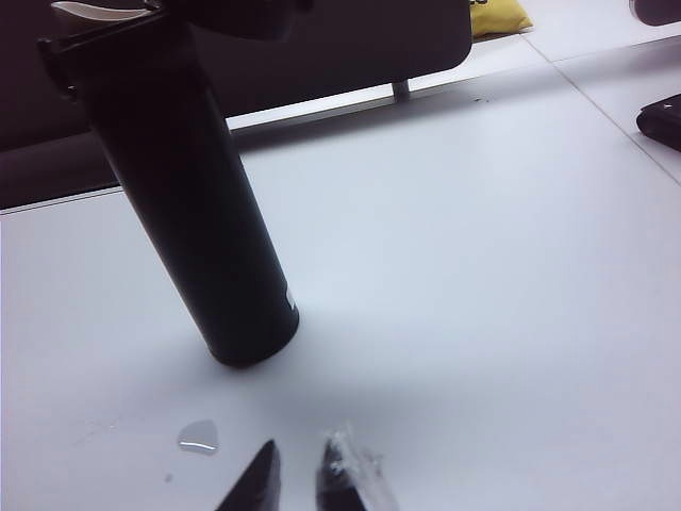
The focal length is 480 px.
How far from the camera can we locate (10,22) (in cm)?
65.0

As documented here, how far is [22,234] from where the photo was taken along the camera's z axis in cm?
58.4

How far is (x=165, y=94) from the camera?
0.730ft

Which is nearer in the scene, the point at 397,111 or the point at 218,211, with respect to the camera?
the point at 218,211

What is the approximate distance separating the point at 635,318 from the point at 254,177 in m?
0.420

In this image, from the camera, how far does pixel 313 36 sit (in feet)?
2.095

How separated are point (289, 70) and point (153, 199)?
0.478 metres

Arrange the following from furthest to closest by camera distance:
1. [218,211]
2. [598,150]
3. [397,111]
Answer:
[397,111], [598,150], [218,211]

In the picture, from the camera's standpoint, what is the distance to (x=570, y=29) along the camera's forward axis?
0.759 metres

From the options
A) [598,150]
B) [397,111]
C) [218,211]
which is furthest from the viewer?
[397,111]

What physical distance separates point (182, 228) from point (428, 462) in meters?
0.169

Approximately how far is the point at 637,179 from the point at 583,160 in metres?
0.053

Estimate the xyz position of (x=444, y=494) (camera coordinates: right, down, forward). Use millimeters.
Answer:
(43, 106, 215)

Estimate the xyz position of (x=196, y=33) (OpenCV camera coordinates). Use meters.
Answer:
(-0.200, -0.293, 0.646)

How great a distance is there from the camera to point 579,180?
400 mm

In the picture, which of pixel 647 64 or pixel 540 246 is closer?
pixel 540 246

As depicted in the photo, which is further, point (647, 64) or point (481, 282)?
point (647, 64)

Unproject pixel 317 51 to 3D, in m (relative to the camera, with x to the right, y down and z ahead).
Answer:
(-0.039, -0.270, 0.649)

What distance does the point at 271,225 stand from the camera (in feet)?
1.510

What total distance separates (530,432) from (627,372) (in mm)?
61

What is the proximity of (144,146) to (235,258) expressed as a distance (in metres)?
0.076

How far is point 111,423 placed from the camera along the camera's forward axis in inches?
11.70

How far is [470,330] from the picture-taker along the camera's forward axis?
291 mm
